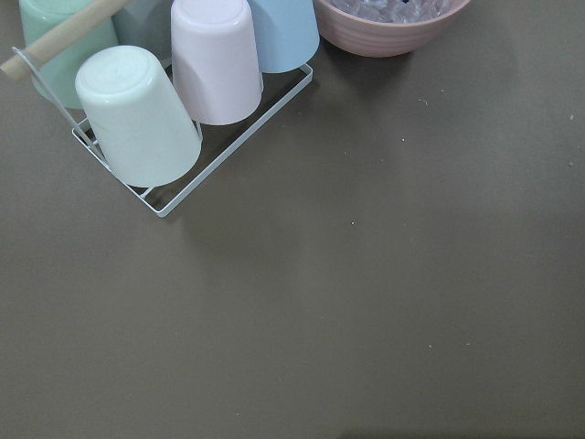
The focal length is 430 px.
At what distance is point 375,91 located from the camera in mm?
426

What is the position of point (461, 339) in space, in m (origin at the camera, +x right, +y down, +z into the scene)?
(0.143, 0.100, 0.362)

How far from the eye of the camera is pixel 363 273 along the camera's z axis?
1.231 ft

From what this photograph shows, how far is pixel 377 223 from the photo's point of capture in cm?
38.8

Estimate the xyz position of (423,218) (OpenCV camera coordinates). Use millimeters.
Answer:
(120, -4, 391)

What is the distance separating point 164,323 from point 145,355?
29 mm

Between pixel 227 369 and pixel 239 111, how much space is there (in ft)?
0.68

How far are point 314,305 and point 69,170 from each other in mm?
259

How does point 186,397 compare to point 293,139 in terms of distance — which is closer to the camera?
point 186,397

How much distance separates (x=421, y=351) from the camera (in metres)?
0.36

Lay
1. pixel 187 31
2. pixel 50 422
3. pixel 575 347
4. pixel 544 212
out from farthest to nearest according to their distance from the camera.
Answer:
pixel 544 212 > pixel 575 347 > pixel 50 422 > pixel 187 31

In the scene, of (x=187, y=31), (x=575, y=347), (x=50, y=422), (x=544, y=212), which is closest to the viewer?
(x=187, y=31)

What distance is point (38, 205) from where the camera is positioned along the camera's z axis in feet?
1.27

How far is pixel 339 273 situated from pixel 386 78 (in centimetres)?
20.5

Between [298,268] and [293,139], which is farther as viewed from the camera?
[293,139]

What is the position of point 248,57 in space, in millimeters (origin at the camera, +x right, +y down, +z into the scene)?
(-31, -116, 299)

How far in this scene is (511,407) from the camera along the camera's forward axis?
0.35m

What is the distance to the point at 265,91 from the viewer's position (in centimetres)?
41.8

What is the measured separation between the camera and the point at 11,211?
384mm

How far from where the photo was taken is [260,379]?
34.9cm

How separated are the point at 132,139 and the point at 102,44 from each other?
3.11 inches

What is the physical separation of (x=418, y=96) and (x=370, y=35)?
0.320ft

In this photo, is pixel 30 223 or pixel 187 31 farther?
pixel 30 223
